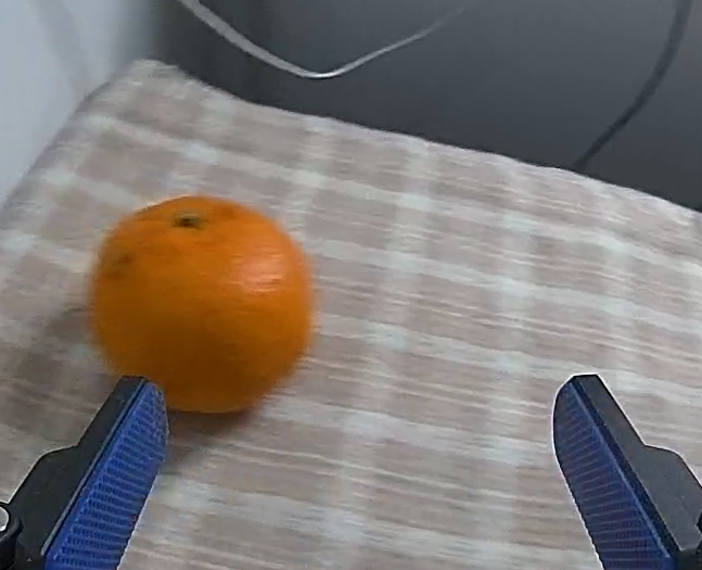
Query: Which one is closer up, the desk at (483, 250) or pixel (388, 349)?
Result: pixel (388, 349)
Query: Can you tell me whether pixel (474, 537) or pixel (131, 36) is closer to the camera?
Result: pixel (474, 537)
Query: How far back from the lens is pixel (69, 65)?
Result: 28.0 centimeters
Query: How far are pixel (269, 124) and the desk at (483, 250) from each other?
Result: 11.9 centimeters
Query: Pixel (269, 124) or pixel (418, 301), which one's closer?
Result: pixel (418, 301)
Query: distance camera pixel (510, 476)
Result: 21.8 centimeters
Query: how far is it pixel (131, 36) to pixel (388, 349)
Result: 22.8 centimeters
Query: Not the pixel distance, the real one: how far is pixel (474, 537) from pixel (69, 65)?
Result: 26.1 centimeters
